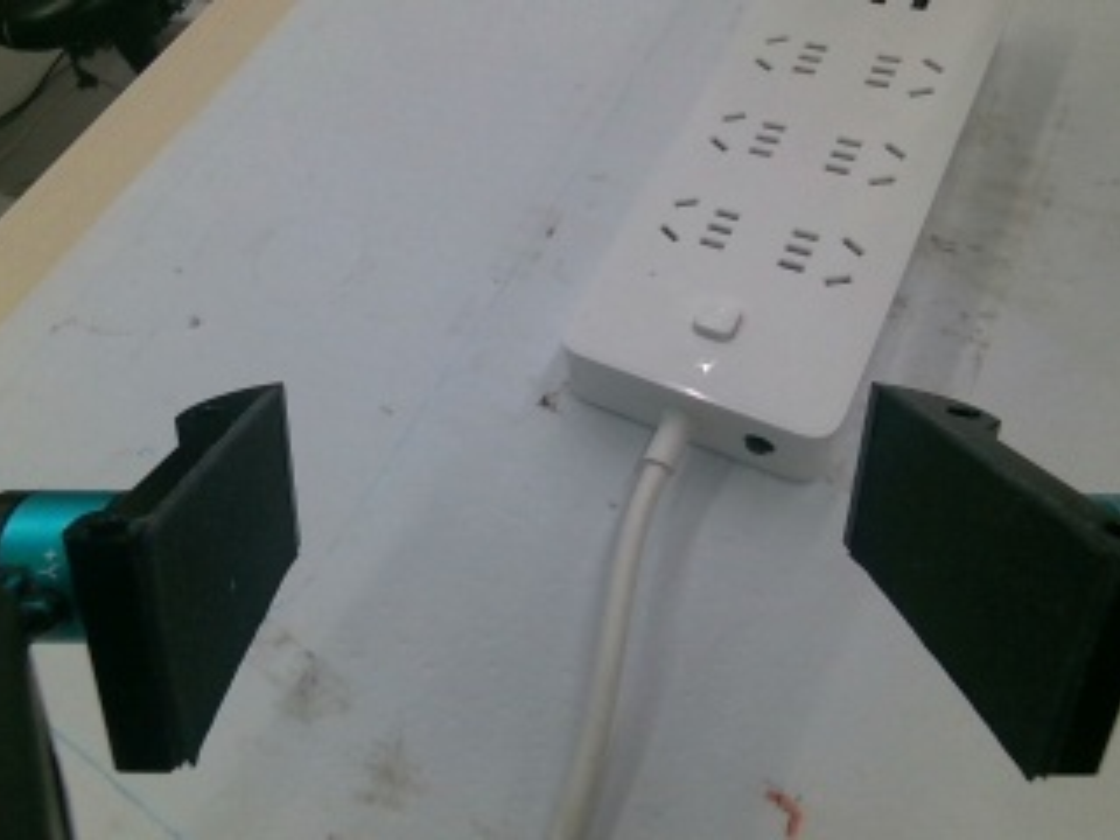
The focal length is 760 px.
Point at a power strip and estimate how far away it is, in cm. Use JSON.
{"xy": [729, 323], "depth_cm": 22.4}
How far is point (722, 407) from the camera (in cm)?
21.4
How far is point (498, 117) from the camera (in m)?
0.335
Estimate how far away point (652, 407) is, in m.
0.235
